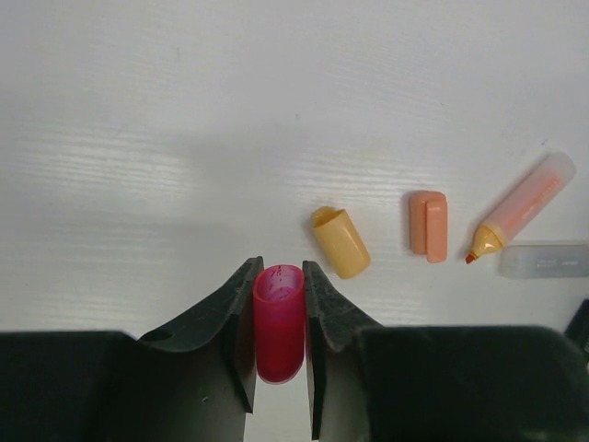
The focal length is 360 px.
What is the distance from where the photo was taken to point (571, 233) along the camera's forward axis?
27.2cm

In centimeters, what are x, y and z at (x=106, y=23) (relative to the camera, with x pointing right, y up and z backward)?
(-10.1, 10.7, -18.8)

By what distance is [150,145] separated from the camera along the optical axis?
0.201 metres

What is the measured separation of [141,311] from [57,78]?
5.32 inches

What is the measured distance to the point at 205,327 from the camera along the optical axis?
0.261ft

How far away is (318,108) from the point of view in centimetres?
21.8

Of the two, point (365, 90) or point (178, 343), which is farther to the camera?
point (365, 90)

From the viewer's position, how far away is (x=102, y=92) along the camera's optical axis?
19.2cm

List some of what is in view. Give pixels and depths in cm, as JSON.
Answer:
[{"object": "peach cap", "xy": [429, 225], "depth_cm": 22.8}, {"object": "stubby magenta plastic cap", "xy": [279, 336], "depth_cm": 11.3}, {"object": "loose yellow cap", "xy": [340, 242], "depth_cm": 21.8}, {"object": "matte white tabletop", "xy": [137, 138], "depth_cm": 19.9}, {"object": "uncapped peach highlighter", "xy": [519, 207], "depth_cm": 24.4}]

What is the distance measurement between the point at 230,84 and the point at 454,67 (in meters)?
0.144

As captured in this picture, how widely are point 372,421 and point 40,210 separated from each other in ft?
0.710

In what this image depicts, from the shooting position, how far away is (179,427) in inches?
2.41

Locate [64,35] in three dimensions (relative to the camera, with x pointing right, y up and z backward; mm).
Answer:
(-120, 99, -185)

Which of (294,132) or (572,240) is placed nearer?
(294,132)

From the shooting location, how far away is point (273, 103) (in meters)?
0.212

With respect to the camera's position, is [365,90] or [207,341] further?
[365,90]

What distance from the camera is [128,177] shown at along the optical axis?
0.661 ft

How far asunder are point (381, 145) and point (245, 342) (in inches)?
6.51
